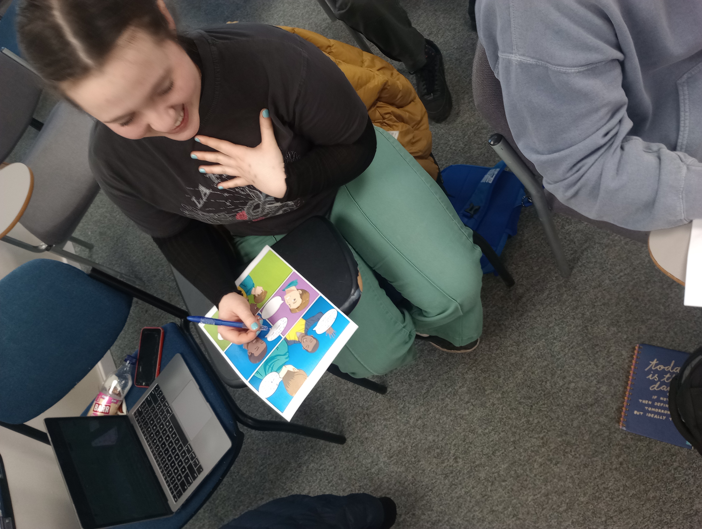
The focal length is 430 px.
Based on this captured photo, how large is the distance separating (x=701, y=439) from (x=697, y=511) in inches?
11.8

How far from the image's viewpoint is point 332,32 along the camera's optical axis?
1912 millimetres

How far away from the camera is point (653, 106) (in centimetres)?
77

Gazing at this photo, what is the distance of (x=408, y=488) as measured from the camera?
51.7 inches

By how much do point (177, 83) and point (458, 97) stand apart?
131cm

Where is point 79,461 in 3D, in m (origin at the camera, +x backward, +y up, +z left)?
(-0.98, -0.45, 0.62)

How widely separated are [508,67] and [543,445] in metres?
1.05

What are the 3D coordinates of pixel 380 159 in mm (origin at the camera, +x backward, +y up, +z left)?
(-992, 244, -68)

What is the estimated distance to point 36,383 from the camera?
107 centimetres

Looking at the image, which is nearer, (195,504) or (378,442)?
(195,504)

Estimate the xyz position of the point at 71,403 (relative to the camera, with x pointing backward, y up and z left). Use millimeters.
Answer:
(-1579, -511, 1033)

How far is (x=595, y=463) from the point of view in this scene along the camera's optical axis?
1.17 m

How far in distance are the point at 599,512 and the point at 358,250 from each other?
3.11ft

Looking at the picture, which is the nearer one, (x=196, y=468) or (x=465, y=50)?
(x=196, y=468)

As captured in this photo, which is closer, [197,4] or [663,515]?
[663,515]

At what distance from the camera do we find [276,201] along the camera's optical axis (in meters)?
0.91

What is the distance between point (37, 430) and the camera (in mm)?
1209

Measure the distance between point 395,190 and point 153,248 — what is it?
1.36 meters

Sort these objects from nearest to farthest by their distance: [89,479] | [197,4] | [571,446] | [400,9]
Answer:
[89,479] → [571,446] → [400,9] → [197,4]

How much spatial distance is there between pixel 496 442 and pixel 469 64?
1378 millimetres

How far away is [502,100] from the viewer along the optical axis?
0.82m

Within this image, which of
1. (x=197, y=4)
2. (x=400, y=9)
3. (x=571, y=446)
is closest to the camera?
(x=571, y=446)

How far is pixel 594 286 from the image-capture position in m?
1.31
